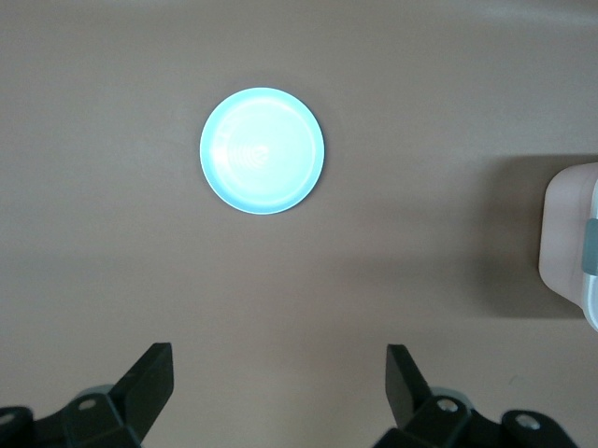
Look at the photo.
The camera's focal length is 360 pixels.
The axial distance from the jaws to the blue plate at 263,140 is 397 millimeters.
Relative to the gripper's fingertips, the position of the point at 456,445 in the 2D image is lower.
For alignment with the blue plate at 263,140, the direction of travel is left.
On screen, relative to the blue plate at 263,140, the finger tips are lower.
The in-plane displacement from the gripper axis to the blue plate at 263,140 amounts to 49 millimeters to the left and 160 millimeters up.
